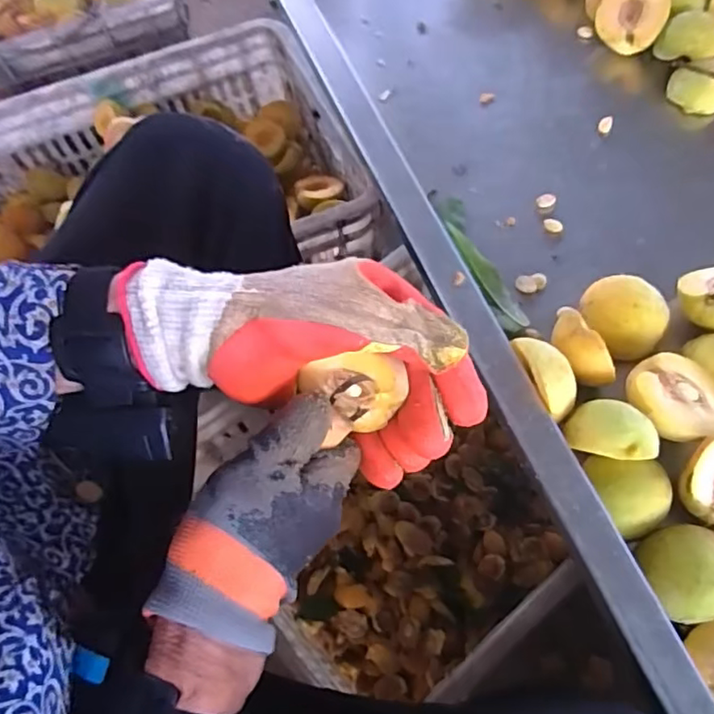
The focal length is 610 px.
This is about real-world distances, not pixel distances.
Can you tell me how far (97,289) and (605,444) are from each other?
0.289 metres

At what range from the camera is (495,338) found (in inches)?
15.24

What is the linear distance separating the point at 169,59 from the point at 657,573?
2.739ft

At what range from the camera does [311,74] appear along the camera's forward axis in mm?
823

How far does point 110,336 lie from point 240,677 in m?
0.181

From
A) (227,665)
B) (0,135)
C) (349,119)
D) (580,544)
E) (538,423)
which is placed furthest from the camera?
(0,135)

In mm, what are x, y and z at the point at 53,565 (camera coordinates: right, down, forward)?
(-175, 124, 362)

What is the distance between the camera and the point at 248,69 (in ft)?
2.913

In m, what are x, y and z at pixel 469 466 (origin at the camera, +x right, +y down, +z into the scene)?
(0.141, 0.136, 0.722)

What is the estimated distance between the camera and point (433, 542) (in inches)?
25.78

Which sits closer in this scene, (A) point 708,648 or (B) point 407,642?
(A) point 708,648

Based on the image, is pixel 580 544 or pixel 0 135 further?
pixel 0 135

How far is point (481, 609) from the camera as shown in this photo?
0.631 metres

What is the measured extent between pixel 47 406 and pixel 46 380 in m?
0.018

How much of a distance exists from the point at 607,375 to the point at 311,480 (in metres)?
0.203

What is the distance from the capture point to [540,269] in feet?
1.556

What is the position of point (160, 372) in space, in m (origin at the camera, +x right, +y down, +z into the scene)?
(-0.099, 0.010, 0.329)

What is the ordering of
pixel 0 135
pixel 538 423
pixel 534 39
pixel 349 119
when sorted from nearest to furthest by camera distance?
pixel 538 423 → pixel 349 119 → pixel 534 39 → pixel 0 135

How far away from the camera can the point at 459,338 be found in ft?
1.065

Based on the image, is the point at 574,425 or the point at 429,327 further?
the point at 574,425

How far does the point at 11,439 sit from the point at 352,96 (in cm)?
35.1

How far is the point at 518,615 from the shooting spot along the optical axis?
0.456m

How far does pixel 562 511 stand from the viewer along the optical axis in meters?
0.324
